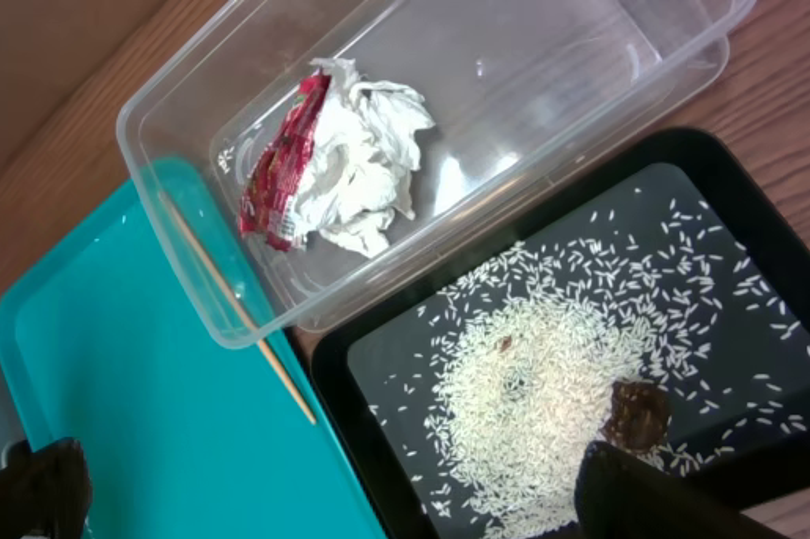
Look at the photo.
How far in front of the tool tip does the chopstick at pixel (x=165, y=201) sit along the tool axis, ignoring sideways offset? (Unit: millimeters) Number only. -> 251
Sideways move to line up with the chopstick at pixel (x=165, y=201), please. (Unit: millimeters) -> 109 left
